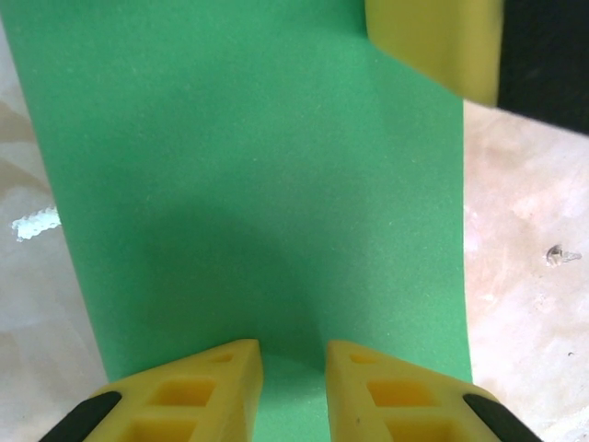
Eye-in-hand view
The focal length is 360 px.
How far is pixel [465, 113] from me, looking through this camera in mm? 88 mm
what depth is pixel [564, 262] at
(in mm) 106 mm
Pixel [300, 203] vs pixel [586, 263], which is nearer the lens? pixel [300, 203]
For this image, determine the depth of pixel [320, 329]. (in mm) 95 mm
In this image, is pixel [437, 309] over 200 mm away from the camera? no
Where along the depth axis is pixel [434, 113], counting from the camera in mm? 87 mm
